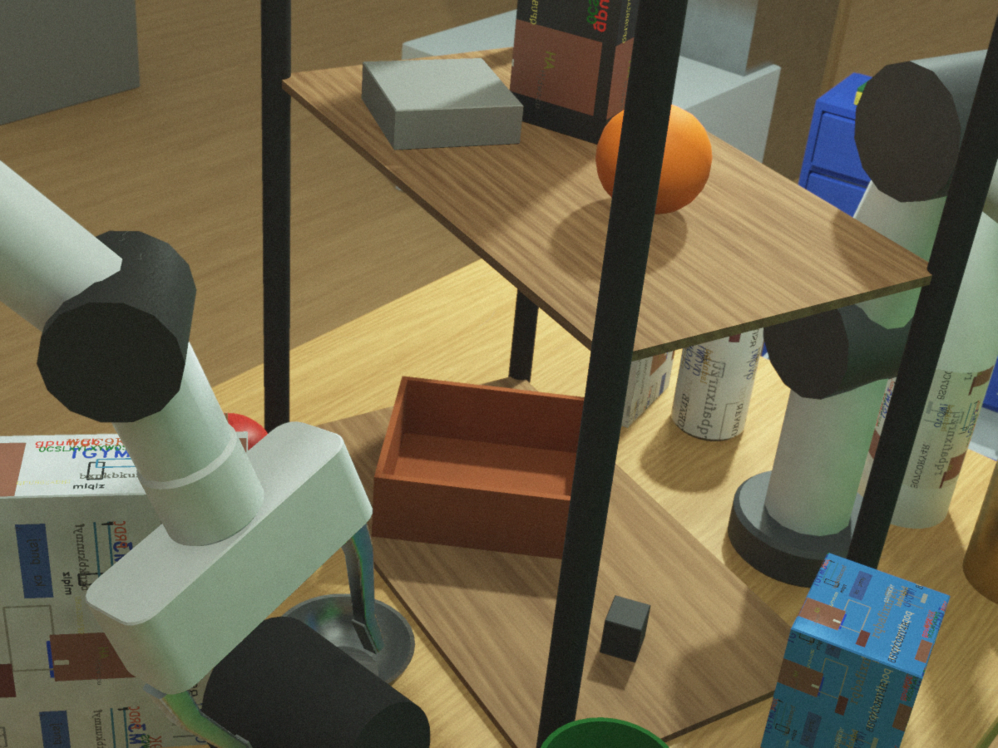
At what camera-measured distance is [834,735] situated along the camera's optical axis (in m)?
0.719

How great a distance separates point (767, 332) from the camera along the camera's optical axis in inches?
39.46

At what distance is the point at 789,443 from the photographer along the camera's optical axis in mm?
1030

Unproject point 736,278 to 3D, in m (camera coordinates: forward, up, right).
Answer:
(0.779, 0.054, 0.133)

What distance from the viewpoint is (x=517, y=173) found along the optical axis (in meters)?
0.877

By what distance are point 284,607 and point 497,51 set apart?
450 millimetres

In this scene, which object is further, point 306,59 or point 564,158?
point 306,59

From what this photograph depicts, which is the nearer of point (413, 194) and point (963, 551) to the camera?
point (413, 194)

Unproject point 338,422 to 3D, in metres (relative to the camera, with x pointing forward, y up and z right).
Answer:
(1.177, -0.041, -0.137)

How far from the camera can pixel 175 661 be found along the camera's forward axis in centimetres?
62.4

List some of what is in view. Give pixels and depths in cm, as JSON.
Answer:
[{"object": "block", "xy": [624, 628], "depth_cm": 94.6}, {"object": "bin", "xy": [477, 454], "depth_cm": 114.9}]

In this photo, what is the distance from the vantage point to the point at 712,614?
100.8 cm

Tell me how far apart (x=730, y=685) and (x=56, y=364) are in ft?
1.820

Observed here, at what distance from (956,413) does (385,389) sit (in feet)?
1.591

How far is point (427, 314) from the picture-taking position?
1358mm

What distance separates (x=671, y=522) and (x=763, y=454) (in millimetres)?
147

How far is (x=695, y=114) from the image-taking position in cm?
271.7

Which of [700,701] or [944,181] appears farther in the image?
[700,701]
